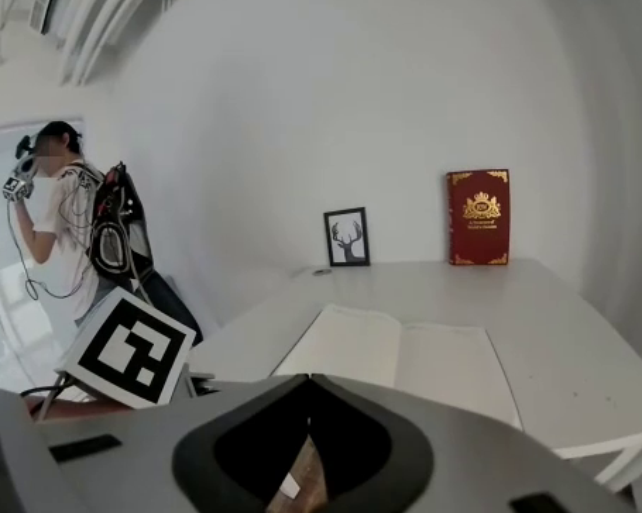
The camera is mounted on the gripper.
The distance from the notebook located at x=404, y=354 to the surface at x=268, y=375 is 20.5cm.
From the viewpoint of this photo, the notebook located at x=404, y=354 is 28.1cm away.
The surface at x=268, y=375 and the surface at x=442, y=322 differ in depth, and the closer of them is the surface at x=268, y=375.
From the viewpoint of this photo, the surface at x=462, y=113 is 50.6cm away.
